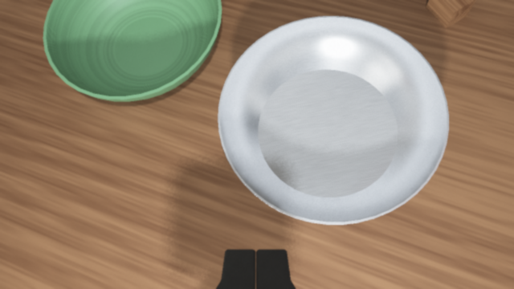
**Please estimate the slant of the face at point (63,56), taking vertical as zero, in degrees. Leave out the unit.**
28

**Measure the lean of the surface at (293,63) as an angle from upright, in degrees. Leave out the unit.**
49

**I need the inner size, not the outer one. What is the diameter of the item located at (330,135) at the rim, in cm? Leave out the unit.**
18.5

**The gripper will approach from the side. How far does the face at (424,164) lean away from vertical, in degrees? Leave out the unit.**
30

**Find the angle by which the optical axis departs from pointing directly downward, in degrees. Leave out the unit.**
21

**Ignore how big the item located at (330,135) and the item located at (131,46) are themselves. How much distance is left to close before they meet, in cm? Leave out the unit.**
2.8

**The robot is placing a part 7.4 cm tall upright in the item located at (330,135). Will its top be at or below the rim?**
nope

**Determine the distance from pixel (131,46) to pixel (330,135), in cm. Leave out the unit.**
22.8

